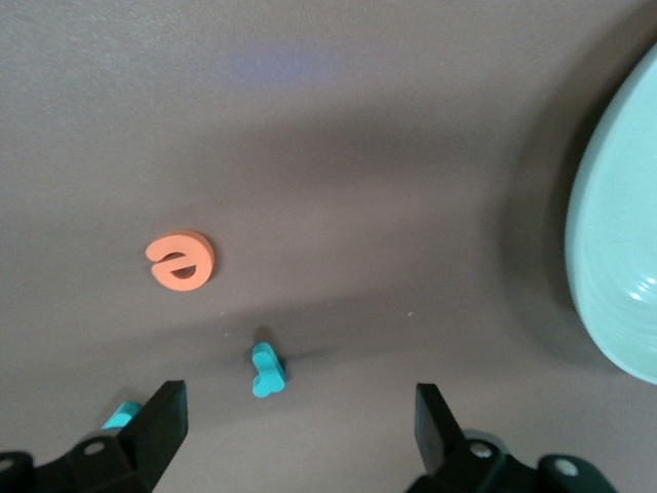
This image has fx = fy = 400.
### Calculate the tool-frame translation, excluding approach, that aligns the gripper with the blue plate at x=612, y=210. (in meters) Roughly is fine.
0.14 to the right and 0.07 up

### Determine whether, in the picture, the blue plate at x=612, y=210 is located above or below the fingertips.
above

